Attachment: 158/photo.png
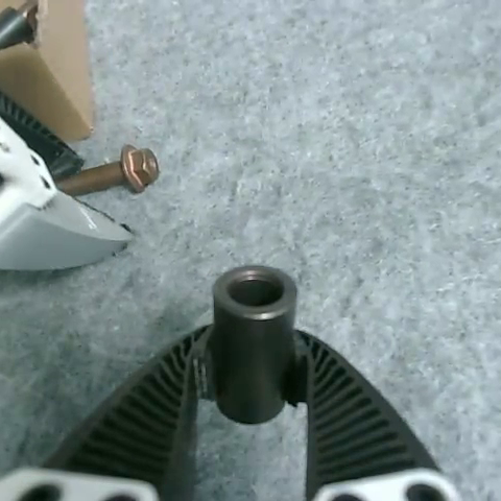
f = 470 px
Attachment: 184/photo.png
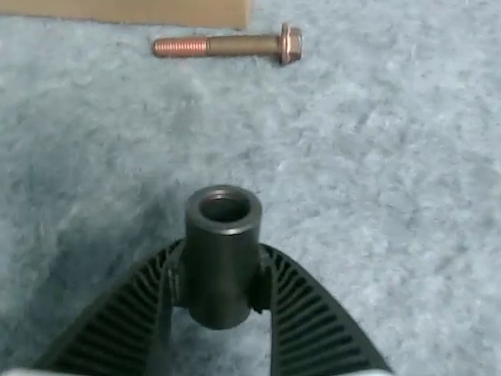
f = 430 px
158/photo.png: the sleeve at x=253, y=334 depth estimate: 10.4 cm.
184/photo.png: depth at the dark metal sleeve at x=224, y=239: 10.5 cm.
